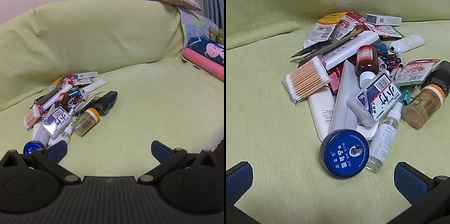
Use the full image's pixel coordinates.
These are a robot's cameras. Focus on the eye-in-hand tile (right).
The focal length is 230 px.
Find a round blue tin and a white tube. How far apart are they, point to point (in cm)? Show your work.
Round blue tin: pixel (344, 155), depth ≈ 30.6 cm
White tube: pixel (322, 112), depth ≈ 39.1 cm
Difference across the image ≈ 6.5 cm
Depth difference = 39.1 - 30.6 = 8.5 cm
Total distance = sqrt(difference across the image^2 + depth difference^2) = sqrt(6.5^2 + 8.5^2) = 10.7 cm
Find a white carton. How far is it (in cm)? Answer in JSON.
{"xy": [383, 19], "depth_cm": 58.4}
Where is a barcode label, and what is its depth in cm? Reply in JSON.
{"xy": [383, 82], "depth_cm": 36.7}
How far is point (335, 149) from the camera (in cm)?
30.2
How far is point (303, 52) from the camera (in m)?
0.498
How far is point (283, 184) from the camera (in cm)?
30.4
